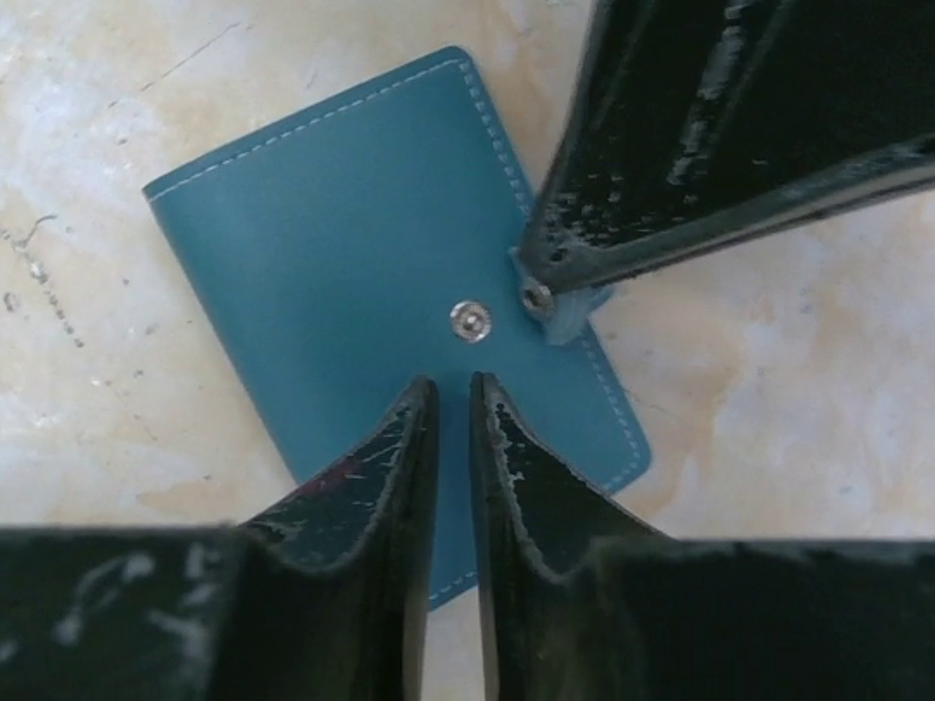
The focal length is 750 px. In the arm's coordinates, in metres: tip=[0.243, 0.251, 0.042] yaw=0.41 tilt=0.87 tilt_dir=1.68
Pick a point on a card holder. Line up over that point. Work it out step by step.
Card holder: pixel (342, 221)
Spot straight below the gripper: (415, 372)
Error right in the image ≈ -0.020 m
Error up in the image ≈ 0.034 m
Image right, in the arm's axes = (cos(yaw), sin(yaw)) = (cos(0.41), sin(0.41)) = (0.917, 0.399)
Image up, in the arm's axes = (-sin(yaw), cos(yaw)) = (-0.399, 0.917)
Move = error right × image right + error up × image up = -0.020 × (0.917, 0.399) + 0.034 × (-0.399, 0.917) = (-0.032, 0.023) m
Target = tip + move = (0.243, 0.251) + (-0.032, 0.023) = (0.211, 0.274) m
Distance to move = √((-0.032)² + 0.023²) = 0.039 m
Lined up already (within 0.02 m)? 0.039 ≥ 0.02, so no
